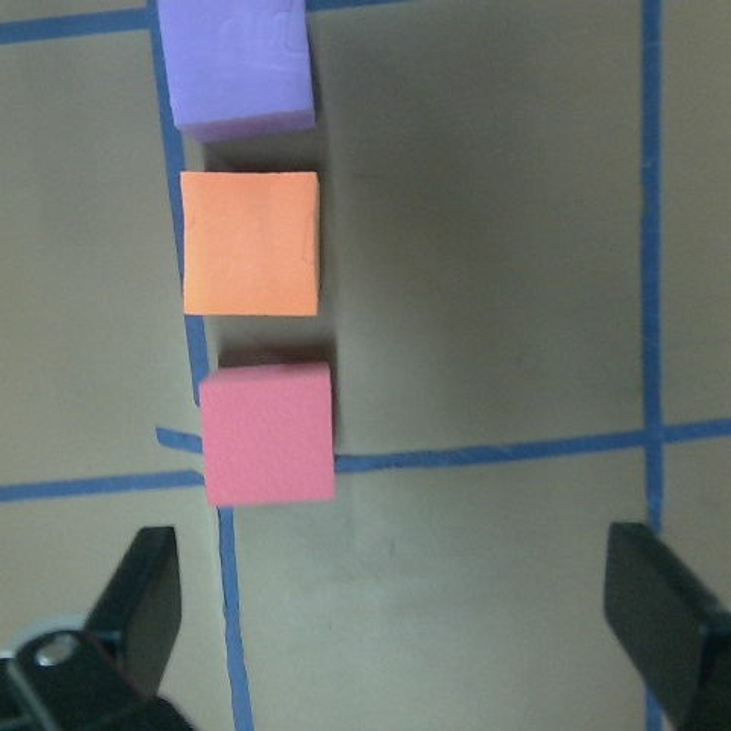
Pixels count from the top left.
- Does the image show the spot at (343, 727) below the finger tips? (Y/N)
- Y
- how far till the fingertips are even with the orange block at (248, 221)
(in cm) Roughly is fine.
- 16 centimeters
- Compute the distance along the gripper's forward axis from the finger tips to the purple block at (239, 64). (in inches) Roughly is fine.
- 6 inches
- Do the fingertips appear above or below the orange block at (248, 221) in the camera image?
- Below
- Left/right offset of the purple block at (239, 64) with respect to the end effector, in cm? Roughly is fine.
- Left by 6 centimeters
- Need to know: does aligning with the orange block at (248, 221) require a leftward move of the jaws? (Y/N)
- Y
